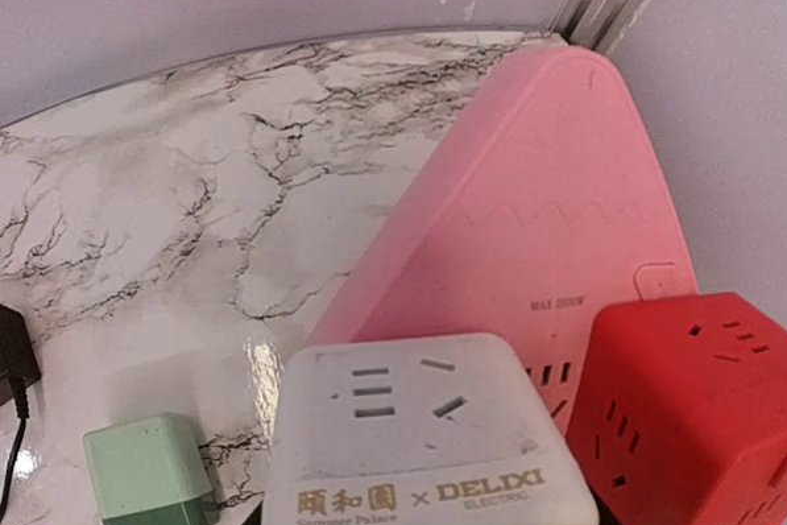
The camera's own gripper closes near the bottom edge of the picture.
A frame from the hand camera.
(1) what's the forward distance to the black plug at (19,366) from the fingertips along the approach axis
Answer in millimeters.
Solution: Along the tool axis, the black plug at (19,366) sits beyond the tool tip by 48 millimeters.
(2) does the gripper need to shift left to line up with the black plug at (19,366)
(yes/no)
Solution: Yes.
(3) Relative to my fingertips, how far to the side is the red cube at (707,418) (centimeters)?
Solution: With respect to the gripper tips, the lateral displacement of the red cube at (707,418) is 5.8 centimeters to the right.
